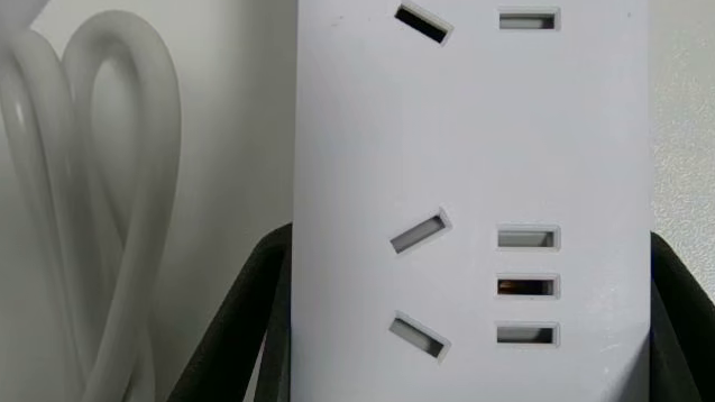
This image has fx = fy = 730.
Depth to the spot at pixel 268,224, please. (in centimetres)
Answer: 16 centimetres
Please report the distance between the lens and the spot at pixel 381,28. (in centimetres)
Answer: 11 centimetres
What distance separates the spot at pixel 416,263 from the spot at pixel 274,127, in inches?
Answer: 3 inches
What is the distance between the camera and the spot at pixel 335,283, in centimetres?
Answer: 11 centimetres
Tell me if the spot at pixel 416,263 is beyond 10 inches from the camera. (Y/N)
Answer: N
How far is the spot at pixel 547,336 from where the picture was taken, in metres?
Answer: 0.10 metres
